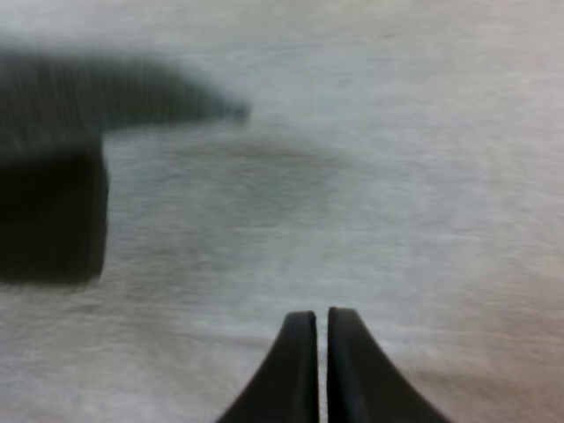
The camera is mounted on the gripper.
Q: How much distance lies between the point at (315,299) and the point at (521,125), point to point? Give it in inches. Round it.
A: 8
Q: Please report the distance between the lens and the point at (463,144). Give it in inches. Round it.
A: 15
Q: What's the spatial distance between the point at (317,114) and the point at (234,318)? Give it in inches. Round it.
A: 7
Q: Let me know whether the point at (315,299) is farther from the camera than 6 in. (yes/no)
A: yes
Q: the depth at the point at (521,125)? Give it in inches. Round it.
A: 15
